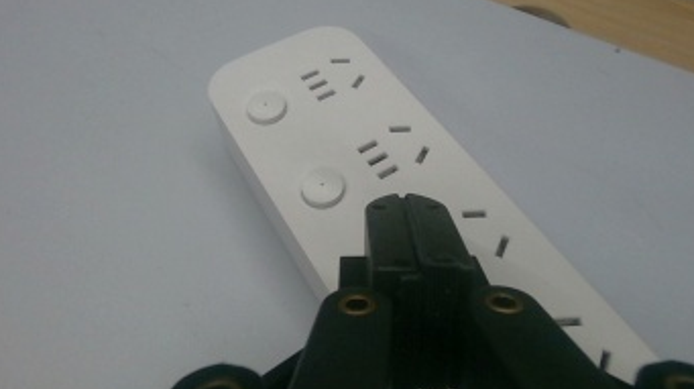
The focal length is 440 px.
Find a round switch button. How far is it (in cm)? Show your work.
Position in the image: (322, 186)
Edges: (302, 187), (344, 187)
Apparent size = 344 − 302 = 42 px
Physical size ≈ 1.4 cm
Distance = focal length × physical size / apparent size = 440 × 1.4 / 42 = 14.7 cm
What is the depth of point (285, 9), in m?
0.243
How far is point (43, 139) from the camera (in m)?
0.198
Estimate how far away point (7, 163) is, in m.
0.191
